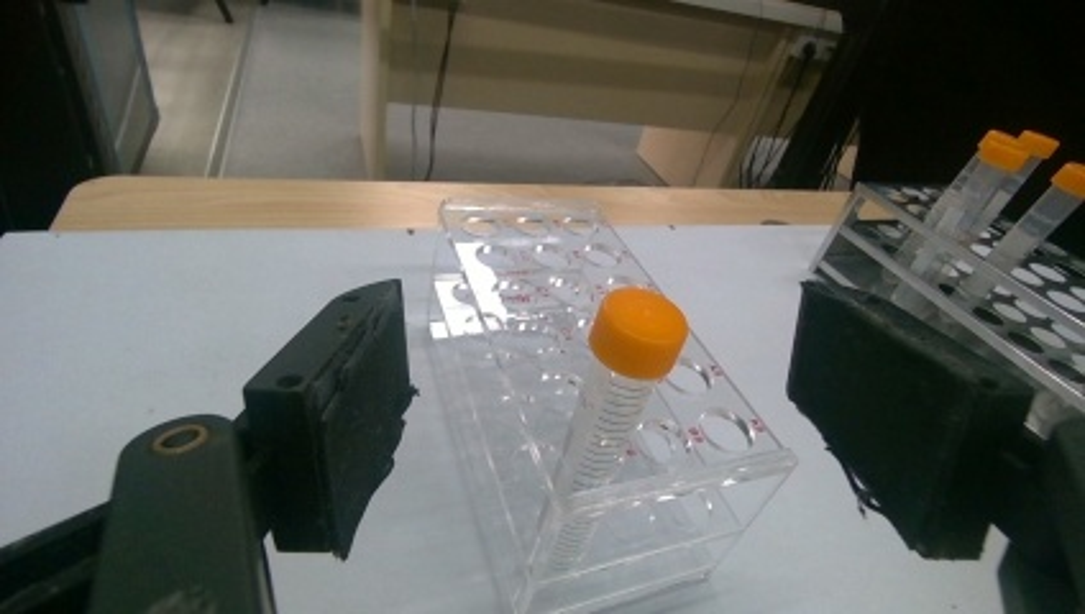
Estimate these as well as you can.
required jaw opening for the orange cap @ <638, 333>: 20 millimetres.
